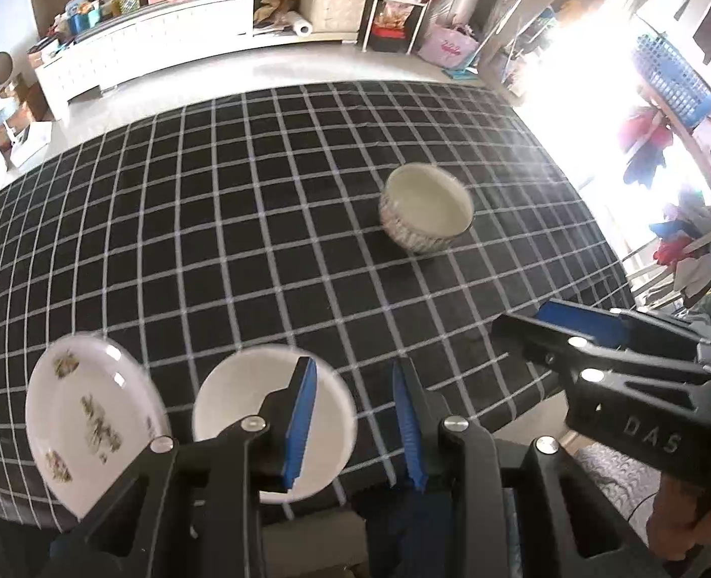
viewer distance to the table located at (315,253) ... 12.9 inches
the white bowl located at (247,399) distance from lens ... 8.2 inches
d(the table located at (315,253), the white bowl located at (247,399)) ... 6.8 inches
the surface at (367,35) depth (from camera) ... 49.6 inches
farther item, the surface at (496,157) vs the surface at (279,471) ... the surface at (496,157)
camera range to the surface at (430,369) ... 11.8 inches
